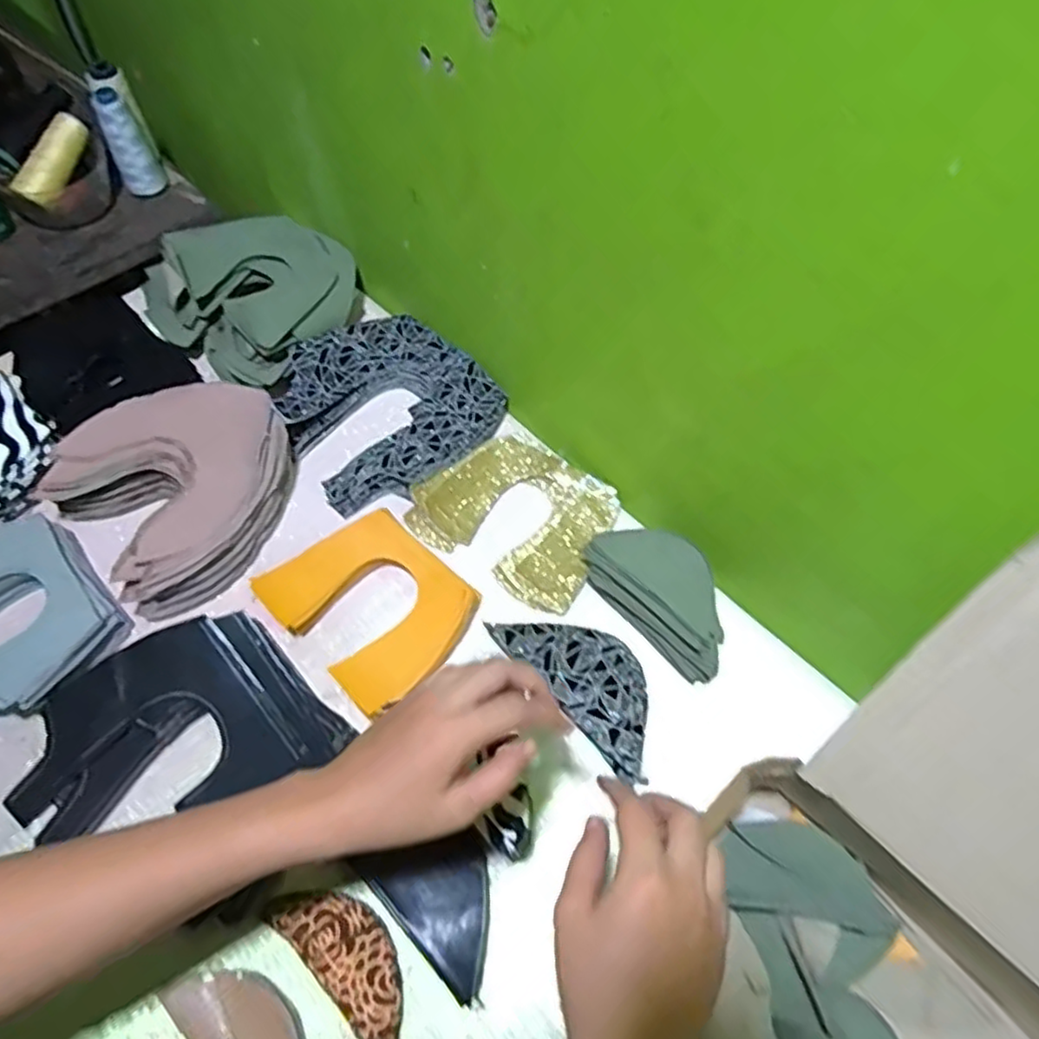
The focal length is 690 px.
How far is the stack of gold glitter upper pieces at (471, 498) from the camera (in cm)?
62.0
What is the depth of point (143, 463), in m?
0.567
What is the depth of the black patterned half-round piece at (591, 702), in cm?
53.7
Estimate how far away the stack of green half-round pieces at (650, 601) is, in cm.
56.3
